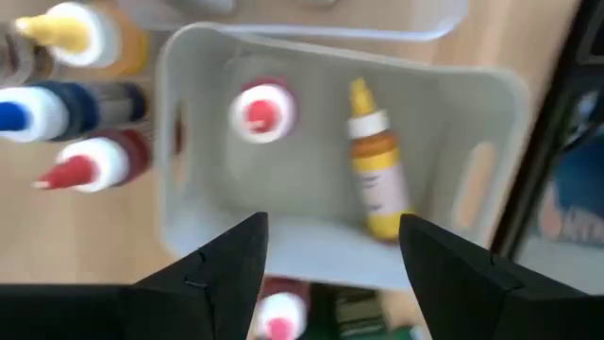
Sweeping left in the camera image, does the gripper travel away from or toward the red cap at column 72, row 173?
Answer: toward
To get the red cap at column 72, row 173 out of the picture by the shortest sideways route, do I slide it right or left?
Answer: left
